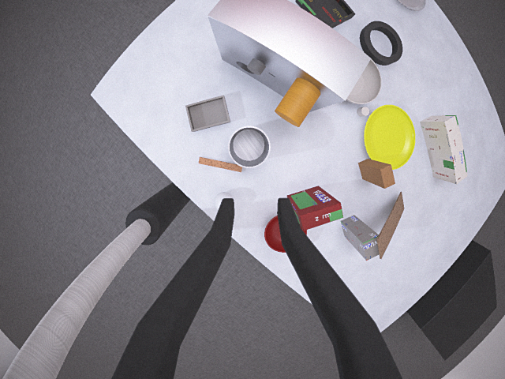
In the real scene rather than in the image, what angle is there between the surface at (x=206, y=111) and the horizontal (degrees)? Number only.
0
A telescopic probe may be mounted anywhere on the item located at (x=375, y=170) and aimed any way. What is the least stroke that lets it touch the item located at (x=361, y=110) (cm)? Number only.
10
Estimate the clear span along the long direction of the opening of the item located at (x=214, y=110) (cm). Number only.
7
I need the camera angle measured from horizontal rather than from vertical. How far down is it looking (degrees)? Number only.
77
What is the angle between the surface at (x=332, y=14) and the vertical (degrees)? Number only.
90
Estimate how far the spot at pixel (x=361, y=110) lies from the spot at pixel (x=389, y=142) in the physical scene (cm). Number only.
11
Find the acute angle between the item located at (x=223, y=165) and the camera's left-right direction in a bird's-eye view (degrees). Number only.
12
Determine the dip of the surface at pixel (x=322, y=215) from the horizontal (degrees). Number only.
0
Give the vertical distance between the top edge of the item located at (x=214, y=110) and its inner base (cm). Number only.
2
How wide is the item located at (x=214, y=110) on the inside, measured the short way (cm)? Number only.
5
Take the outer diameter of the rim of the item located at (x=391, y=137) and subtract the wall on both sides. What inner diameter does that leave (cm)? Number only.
14
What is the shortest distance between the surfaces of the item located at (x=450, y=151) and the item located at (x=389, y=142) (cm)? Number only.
4
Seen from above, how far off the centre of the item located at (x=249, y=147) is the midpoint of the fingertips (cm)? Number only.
2
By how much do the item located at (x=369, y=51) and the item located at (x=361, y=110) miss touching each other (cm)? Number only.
12
